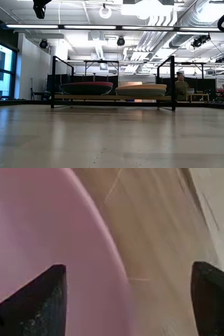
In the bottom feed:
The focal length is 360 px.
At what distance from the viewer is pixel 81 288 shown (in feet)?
0.446

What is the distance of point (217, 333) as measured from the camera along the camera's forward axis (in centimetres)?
8.8

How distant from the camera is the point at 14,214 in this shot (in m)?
0.133

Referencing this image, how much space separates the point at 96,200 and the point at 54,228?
2.0cm

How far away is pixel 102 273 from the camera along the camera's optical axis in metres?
0.130

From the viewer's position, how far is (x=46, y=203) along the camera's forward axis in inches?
4.99

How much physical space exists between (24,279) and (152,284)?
0.168ft

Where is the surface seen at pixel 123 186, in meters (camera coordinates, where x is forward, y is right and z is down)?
(0.130, 0.004, -0.024)

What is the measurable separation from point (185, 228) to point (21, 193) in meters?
0.061

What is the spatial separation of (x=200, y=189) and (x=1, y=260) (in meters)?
0.080

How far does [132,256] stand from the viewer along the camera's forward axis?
0.144 metres

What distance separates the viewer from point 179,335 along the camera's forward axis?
15.8 cm

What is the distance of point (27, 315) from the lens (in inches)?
2.82

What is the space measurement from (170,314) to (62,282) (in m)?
0.074

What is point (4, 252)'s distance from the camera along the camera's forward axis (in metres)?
0.140

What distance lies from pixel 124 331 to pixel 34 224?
2.03 inches

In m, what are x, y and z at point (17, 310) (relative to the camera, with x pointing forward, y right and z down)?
(0.073, -0.019, 0.012)

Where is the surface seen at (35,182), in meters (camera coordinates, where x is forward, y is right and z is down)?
(0.125, -0.027, -0.024)
